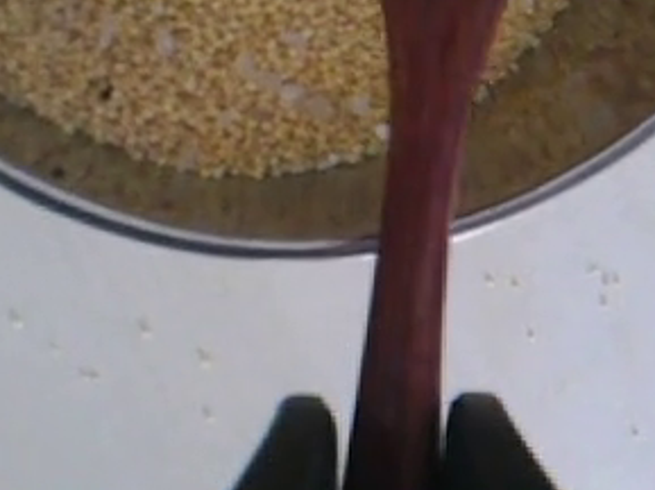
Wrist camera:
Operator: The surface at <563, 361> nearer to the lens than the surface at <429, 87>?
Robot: No.
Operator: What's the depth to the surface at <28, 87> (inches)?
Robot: Approximately 6.0 in.
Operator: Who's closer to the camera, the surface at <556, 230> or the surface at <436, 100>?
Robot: The surface at <436, 100>.
